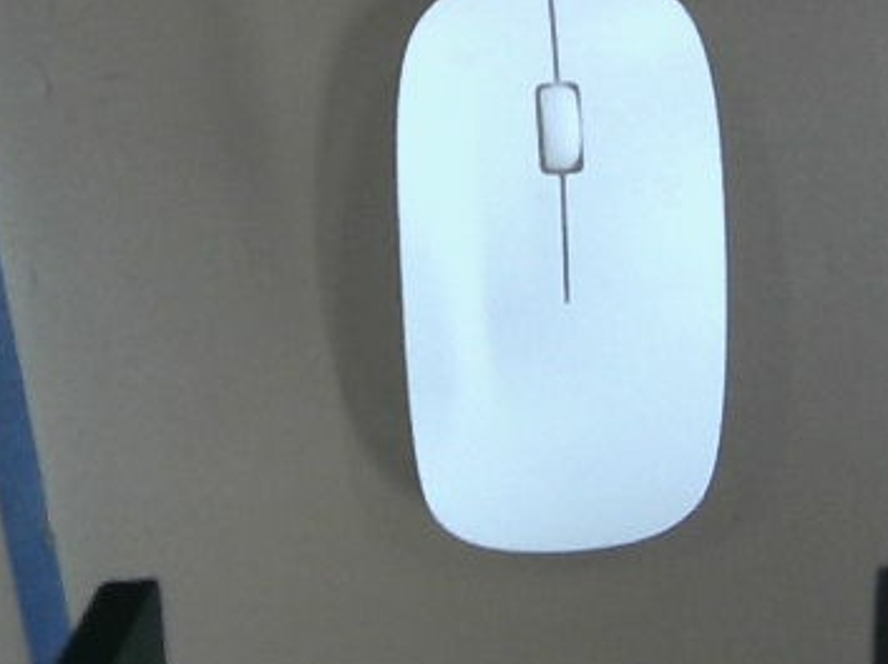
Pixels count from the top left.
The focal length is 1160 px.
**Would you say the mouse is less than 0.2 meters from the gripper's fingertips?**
Yes

